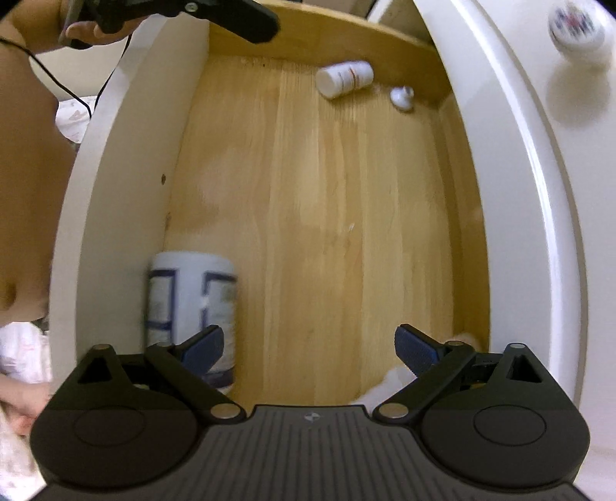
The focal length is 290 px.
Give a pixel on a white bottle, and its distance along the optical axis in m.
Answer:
[343, 79], 0.237 m

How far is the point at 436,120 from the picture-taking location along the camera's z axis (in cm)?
29.9

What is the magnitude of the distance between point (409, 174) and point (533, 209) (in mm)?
193

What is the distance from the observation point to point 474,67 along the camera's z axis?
0.115m

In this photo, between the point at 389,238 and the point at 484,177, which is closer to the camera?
the point at 484,177

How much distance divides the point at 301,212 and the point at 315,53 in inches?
6.78

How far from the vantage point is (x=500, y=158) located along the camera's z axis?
0.110 m

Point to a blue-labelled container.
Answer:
[191, 301]

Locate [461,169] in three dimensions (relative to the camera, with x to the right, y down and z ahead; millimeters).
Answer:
(165, -100, 268)

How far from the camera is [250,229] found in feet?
0.732

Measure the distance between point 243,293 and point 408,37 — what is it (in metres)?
0.296

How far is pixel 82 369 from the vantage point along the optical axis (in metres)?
0.061

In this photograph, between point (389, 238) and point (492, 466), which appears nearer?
point (492, 466)

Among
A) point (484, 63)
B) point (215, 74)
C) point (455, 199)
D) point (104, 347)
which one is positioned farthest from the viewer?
point (455, 199)

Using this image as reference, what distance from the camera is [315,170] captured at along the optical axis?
0.246 meters

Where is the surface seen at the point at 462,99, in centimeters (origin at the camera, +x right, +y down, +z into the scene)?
(8.9, -9.5, 12.9)

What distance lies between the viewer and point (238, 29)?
117mm

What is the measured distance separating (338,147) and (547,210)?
0.671ft

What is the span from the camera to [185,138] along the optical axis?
0.217 metres
